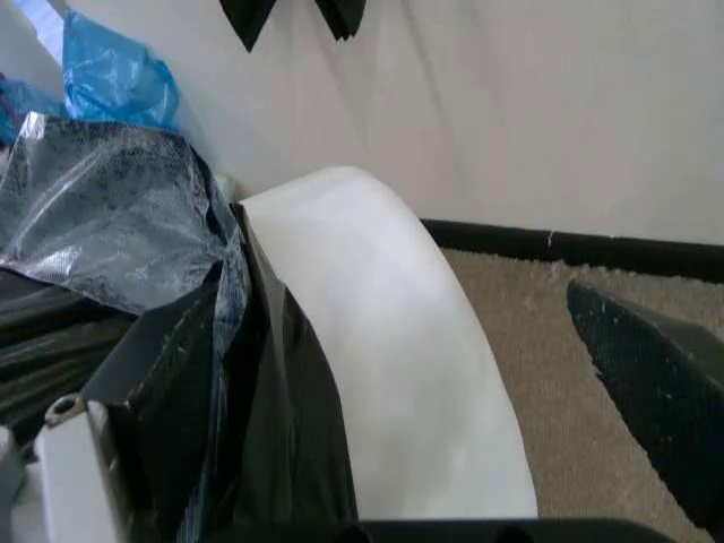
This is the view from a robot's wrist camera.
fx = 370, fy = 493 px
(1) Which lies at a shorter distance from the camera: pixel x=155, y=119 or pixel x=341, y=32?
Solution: pixel x=341, y=32
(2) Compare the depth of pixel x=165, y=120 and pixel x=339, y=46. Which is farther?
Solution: pixel x=165, y=120
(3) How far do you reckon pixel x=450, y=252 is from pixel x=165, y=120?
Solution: around 0.566 meters
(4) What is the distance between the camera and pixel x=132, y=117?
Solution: around 0.654 meters
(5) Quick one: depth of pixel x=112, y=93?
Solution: around 0.640 meters
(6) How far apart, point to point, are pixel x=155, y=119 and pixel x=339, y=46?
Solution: around 0.395 meters
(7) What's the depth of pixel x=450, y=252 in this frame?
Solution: around 0.666 meters
